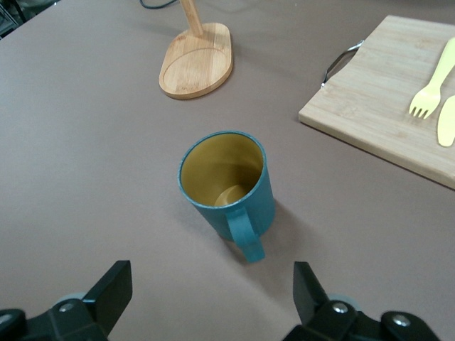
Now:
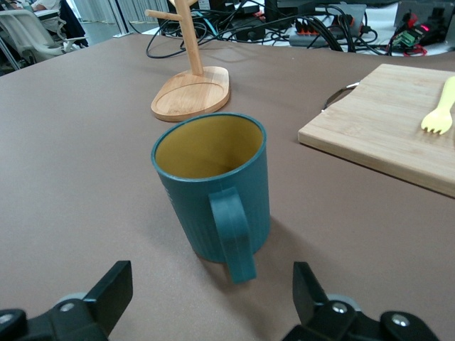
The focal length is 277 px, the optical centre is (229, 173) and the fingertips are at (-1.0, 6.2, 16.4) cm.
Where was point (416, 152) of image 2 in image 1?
[401, 135]
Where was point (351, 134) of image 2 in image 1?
[346, 116]
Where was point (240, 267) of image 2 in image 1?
[252, 255]
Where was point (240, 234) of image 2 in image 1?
[251, 242]
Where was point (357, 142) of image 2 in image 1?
[350, 125]
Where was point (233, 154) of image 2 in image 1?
[239, 164]
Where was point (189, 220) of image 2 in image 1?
[212, 223]
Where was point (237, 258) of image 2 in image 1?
[250, 252]
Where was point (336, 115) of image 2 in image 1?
[334, 92]
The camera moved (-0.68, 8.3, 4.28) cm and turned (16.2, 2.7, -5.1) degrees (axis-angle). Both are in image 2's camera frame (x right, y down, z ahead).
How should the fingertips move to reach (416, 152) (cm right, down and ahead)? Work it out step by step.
Match in image 1: (401, 135)
Lens distortion: small
Without the rotation = (401, 135) rotated by (-16.2, -2.7, 5.1) degrees = (384, 228)
Shift in y = 228 - 152 = 76 px
Pixels from centre = 228 - 173 = 55 px
Depth = (focal length × move down - pixels from centre × move ahead) / shift = (277 × 8.3 - 55 × 4.28) / 76 = (2299.1 - 235.4) / 76 = 2063.7 / 76 = 27.2 cm
Right of the camera ≈ 18.6 cm
Down from the camera ≈ -2.1 cm
From the fingertips = (right, down, depth) - fingertips = (18.6, -2.1, 27.2) - (-1.0, 6.2, 16.4) = (19.6, -8.3, 10.8) cm
Between the fingers? no
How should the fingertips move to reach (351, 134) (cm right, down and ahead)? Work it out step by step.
Match in image 1: (346, 116)
Lens distortion: small
Without the rotation = (346, 116) rotated by (-16.2, -2.7, 5.1) degrees = (331, 205)
Shift in y = 205 - 134 = 71 px
Pixels from centre = 205 - 173 = 32 px
Depth = (focal length × move down - pixels from centre × move ahead) / shift = (277 × 8.3 - 32 × 4.28) / 71 = (2299.1 - 136.96) / 71 = 2162.14 / 71 = 30.5 cm
Right of the camera = (x - centre x) × depth / focal length = (351 - 229) × 30.5 / 277 = 13.4 cm
Down from the camera = (y - centre y) × depth / focal length = (134 - 173) × 30.5 / 277 = -4.3 cm
From the fingertips = (right, down, depth) - fingertips = (13.4, -4.3, 30.5) - (-1.0, 6.2, 16.4) = (14.4, -10.5, 14.1) cm
Between the fingers? no
